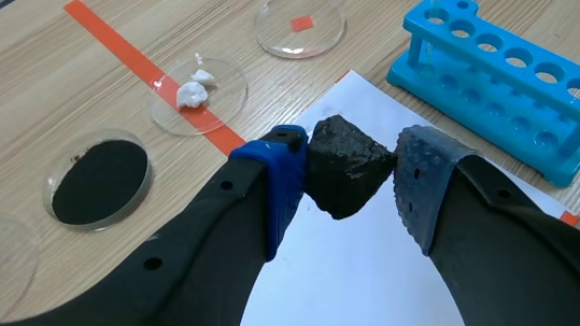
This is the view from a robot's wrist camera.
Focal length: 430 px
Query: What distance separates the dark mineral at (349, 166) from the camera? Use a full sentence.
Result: The camera is separated from the dark mineral at (349, 166) by 0.135m.
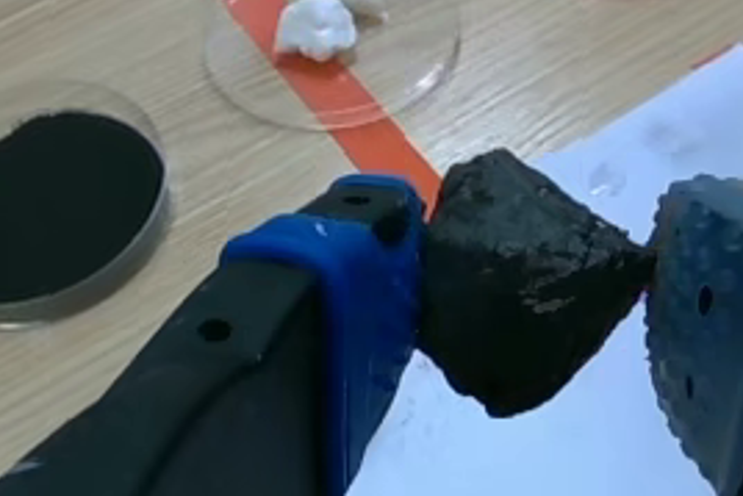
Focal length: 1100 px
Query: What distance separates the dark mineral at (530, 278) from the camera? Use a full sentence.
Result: The camera is separated from the dark mineral at (530, 278) by 0.138m.
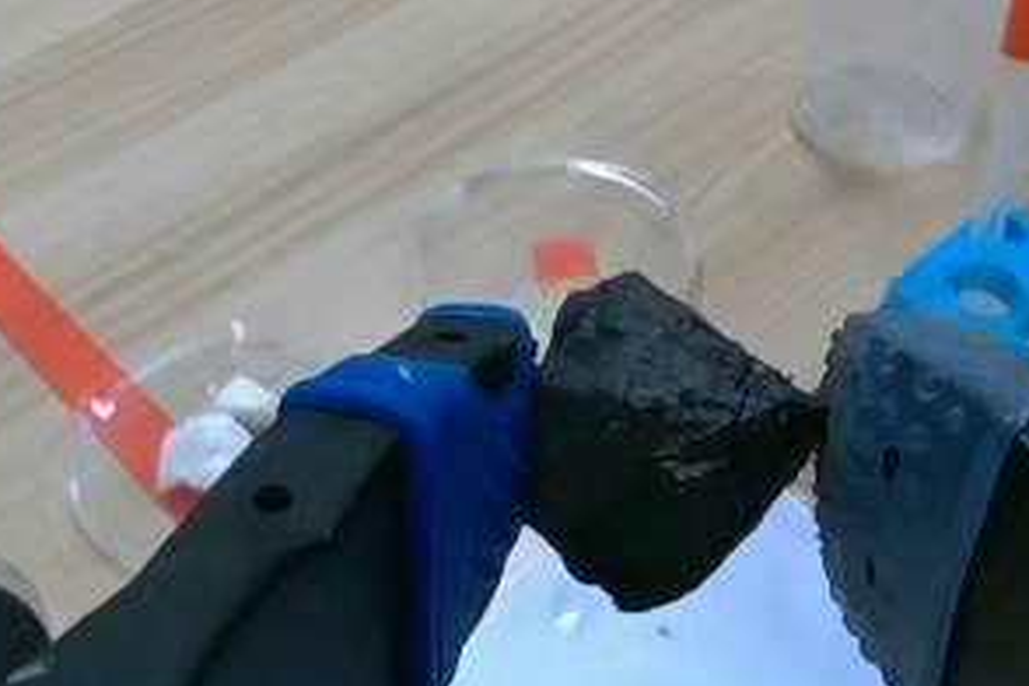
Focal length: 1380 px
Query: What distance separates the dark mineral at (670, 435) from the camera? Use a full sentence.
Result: The camera is separated from the dark mineral at (670, 435) by 0.137m.
